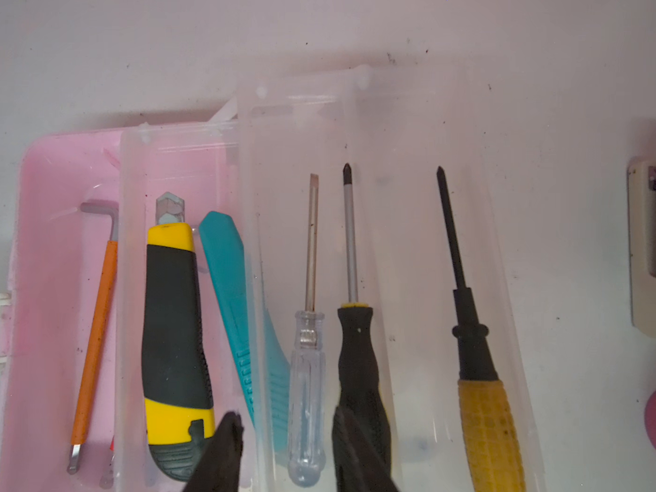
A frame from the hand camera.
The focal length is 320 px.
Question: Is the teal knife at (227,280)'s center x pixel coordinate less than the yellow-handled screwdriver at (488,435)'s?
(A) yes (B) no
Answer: (A)

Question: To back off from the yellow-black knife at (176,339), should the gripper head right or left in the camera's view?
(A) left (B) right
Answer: (B)

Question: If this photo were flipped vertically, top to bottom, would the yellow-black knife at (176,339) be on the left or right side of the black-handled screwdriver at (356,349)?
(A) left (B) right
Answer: (A)

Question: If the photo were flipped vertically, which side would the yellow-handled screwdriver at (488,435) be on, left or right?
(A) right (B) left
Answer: (A)

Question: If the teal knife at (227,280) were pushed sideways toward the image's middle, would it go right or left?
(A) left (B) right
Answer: (B)

